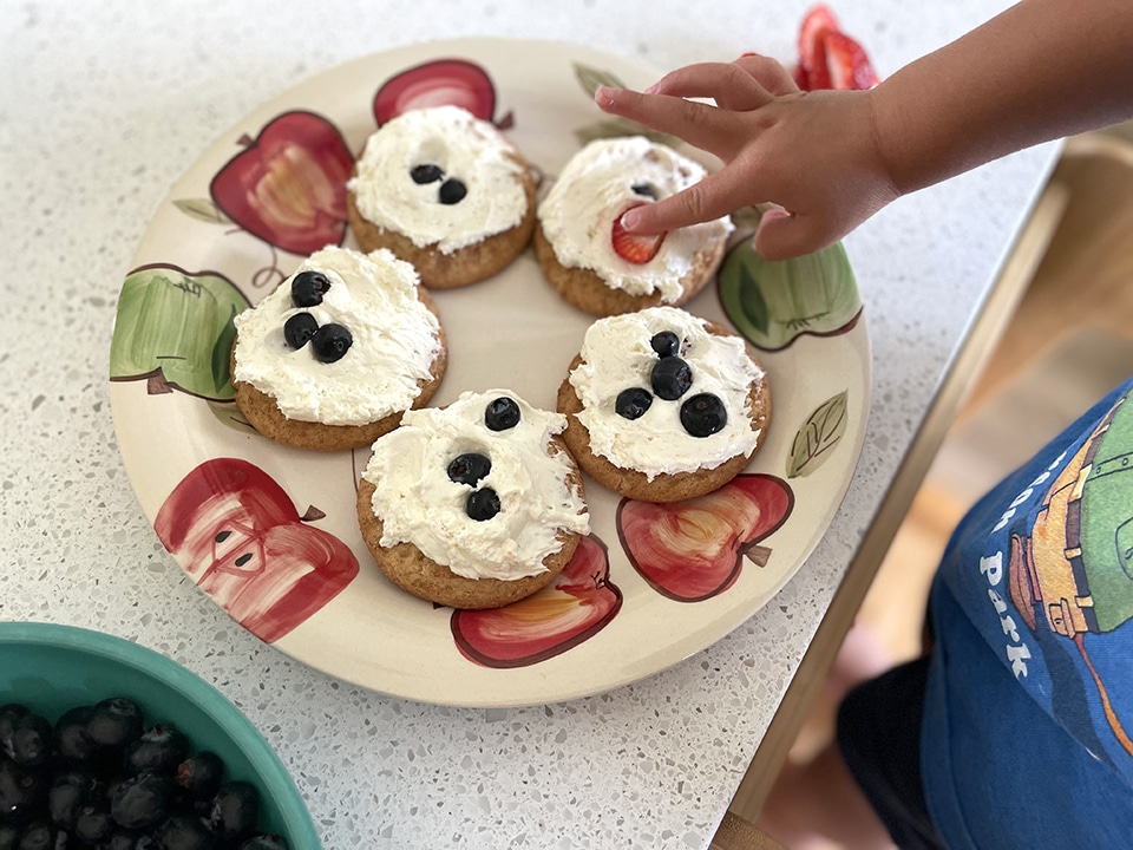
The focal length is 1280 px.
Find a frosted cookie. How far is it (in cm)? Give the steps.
Location: (473, 501)
Edge pixels: (362, 534), (580, 472)
Span in the image = √((580 − 362)² + (534 − 472)²) = 227 px
Real span ≈ 7.8 cm
Depth = focal length × real span / span in the image = 1280 × 7.8 / 227 = 44.0 cm
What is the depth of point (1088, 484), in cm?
41.5
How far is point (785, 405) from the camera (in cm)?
47.7
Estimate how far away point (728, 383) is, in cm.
46.5
